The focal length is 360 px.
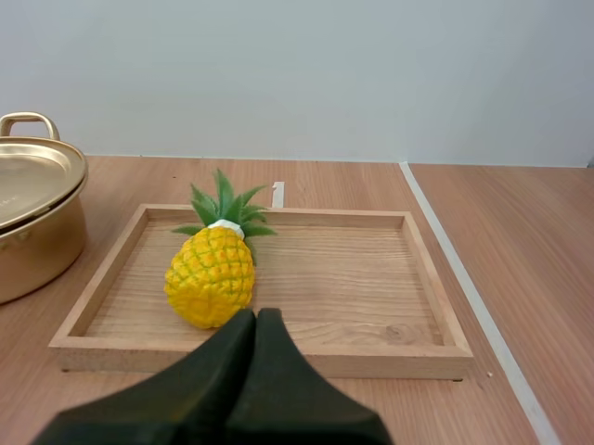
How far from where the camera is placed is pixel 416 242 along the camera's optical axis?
0.307 metres

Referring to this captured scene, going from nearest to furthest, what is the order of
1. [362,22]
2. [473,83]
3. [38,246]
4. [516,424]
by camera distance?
[516,424] → [38,246] → [362,22] → [473,83]

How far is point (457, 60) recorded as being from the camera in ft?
1.341

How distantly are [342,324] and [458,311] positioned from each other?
3.73 inches

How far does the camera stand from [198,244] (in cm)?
23.3

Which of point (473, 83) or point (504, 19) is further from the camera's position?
point (473, 83)

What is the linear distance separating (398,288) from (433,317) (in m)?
0.035

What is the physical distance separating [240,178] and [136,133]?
0.151 meters

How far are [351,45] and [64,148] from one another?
0.309 meters

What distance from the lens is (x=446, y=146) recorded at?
0.472 meters

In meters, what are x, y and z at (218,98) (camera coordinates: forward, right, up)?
(0.432, -0.097, 0.154)

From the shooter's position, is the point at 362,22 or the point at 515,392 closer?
the point at 515,392

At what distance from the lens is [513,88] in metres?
0.428

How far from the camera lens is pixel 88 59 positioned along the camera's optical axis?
1.323 feet

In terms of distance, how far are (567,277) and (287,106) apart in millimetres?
339

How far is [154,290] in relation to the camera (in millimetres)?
276

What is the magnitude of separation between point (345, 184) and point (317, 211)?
10.4 cm

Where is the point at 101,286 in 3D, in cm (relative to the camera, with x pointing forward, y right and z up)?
(26.4, -14.6, -4.5)

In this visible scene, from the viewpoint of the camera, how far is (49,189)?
0.272 meters

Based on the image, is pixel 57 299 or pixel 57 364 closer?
pixel 57 364

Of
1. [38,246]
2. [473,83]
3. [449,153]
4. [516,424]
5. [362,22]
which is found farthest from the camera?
[449,153]

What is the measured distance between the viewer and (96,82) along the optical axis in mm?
418

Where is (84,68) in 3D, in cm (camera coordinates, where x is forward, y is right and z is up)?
(40.9, -24.6, 18.2)
